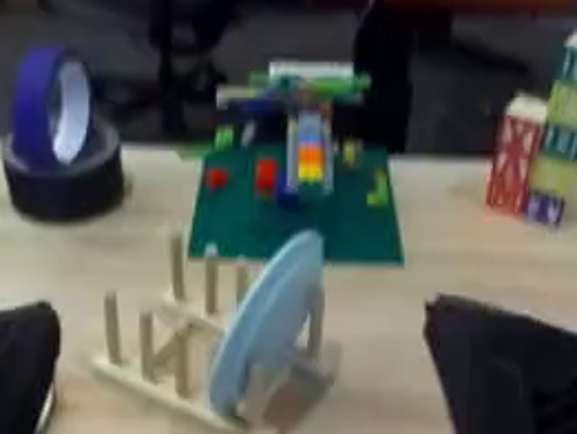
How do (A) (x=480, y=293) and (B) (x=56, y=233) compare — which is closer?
(A) (x=480, y=293)

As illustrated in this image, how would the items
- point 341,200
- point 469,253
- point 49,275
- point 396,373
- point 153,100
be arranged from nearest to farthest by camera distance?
point 396,373, point 49,275, point 469,253, point 341,200, point 153,100

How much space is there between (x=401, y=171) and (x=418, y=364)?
229 mm

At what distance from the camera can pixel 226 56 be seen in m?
2.777

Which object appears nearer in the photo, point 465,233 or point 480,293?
point 480,293

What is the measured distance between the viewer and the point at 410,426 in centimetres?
47.4

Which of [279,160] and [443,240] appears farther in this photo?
[279,160]

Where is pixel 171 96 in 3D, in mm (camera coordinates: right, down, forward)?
(-326, -333, 2240)

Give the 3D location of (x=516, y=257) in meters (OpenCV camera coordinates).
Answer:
(0.168, 0.031, 0.610)

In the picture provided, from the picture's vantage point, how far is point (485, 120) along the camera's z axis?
97.95 inches

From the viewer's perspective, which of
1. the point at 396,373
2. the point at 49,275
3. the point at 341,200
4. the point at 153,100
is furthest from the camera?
the point at 153,100

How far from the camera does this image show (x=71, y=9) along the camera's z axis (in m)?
2.111

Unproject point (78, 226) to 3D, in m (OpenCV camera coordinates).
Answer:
(-0.164, 0.008, 0.623)

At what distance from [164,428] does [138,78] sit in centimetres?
217.4

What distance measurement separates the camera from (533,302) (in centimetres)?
57.1

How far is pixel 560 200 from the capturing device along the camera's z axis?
24.72 inches

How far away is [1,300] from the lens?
0.551m

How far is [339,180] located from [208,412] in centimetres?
27.6

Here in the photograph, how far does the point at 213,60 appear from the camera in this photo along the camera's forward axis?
8.939 ft

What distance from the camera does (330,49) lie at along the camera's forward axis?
285.0 centimetres

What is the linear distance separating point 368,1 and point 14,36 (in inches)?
81.46

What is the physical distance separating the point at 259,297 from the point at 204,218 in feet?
0.801

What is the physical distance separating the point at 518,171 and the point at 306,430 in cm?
28.3
